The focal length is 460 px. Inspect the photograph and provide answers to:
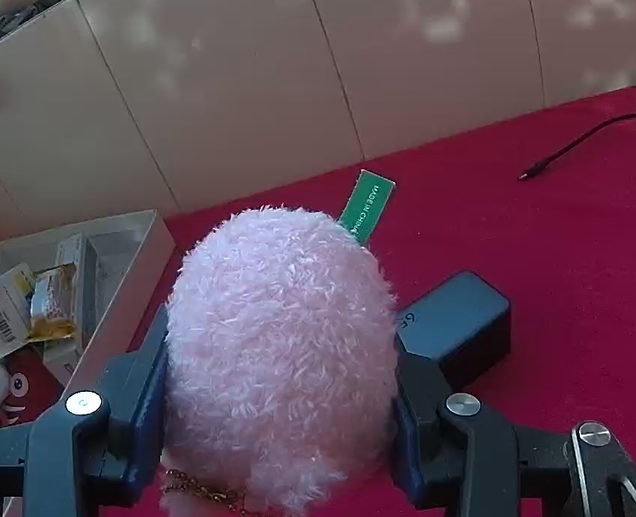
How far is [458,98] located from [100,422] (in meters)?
0.41

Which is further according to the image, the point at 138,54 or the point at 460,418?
the point at 138,54

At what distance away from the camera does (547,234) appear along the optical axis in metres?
0.29

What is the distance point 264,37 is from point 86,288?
26.6 centimetres

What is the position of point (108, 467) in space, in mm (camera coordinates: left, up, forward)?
(34, -36, 67)

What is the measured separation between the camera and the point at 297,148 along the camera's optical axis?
43.1 centimetres

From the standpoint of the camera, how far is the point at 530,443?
3.04 inches

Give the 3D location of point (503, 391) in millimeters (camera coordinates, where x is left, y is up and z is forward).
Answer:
(-98, -71, 222)

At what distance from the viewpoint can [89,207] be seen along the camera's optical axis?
0.46m

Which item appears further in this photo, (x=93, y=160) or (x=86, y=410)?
(x=93, y=160)

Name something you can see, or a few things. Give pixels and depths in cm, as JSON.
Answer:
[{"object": "pink fluffy plush", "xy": [280, 363], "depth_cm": 8.2}, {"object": "black power bank", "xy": [460, 322], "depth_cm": 22.0}]

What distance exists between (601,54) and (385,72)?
0.24 m

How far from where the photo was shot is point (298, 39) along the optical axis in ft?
1.21

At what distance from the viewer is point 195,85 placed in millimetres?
388

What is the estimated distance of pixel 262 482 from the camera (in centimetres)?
7.7

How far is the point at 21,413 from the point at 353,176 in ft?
1.12

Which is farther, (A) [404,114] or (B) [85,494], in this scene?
(A) [404,114]

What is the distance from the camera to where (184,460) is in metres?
0.08
